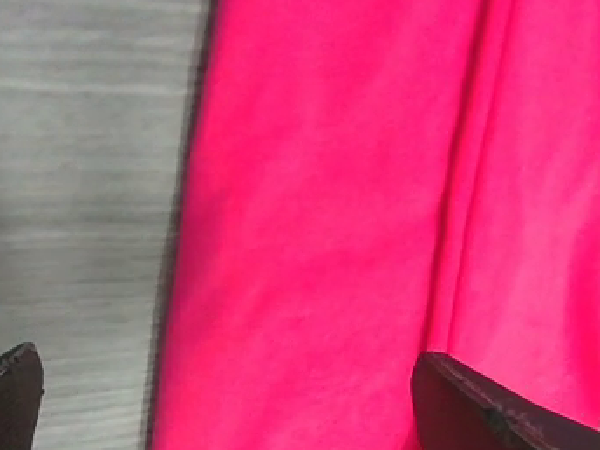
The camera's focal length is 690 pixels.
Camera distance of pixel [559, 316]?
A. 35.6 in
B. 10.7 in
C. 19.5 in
B. 10.7 in
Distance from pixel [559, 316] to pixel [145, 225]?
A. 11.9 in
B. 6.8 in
B. 6.8 in
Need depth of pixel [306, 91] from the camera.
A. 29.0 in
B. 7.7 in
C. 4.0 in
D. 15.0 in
B. 7.7 in
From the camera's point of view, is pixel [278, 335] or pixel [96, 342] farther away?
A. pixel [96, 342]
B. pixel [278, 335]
B. pixel [278, 335]
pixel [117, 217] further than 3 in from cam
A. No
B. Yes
B. Yes
